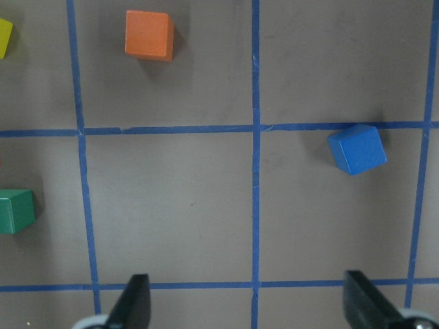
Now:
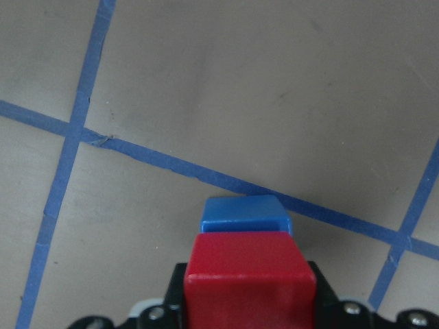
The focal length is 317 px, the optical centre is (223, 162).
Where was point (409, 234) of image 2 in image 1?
[429, 120]
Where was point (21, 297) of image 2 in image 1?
[252, 216]
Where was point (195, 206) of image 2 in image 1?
[322, 143]
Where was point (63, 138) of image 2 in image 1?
[252, 132]
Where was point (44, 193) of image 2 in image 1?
[250, 161]
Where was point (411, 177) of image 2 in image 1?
[420, 92]
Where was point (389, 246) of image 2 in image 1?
[421, 129]
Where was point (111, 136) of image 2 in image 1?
[274, 124]
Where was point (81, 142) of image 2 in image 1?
[261, 132]
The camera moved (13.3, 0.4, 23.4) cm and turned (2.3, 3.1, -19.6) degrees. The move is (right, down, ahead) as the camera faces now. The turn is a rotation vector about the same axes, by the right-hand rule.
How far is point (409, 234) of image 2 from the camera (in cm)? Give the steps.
Same point in image 1: (429, 120)
Lens distortion: small
With the camera's turn undone = (429, 120) rotated by (-2.3, -3.1, 19.6) degrees = (406, 200)
Shift in y = 200 − 234 = -34 px
Pixels from centre = 200 − 162 = 38 px
Depth = (focal length × move down − pixels from centre × move ahead) / shift = (317 × 0.4 − 38 × 23.4) / (-34) = (126.8 − 889.2) / (-34) = -762.4 / (-34) = 22.4 cm
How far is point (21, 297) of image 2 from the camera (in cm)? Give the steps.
Same point in image 1: (252, 216)
Lens distortion: small
With the camera's turn undone = (252, 216) rotated by (-2.3, -3.1, 19.6) degrees = (213, 233)
Shift in x = 213 − 21 = 192 px
Pixels from centre = 213 − 223 = -10 px
Depth = (focal length × move right − pixels from centre × move ahead) / shift = (317 × 13.3 − (-10) × 23.4) / 192 = (4216.1 − (-234)) / 192 = 4450.1 / 192 = 23.2 cm
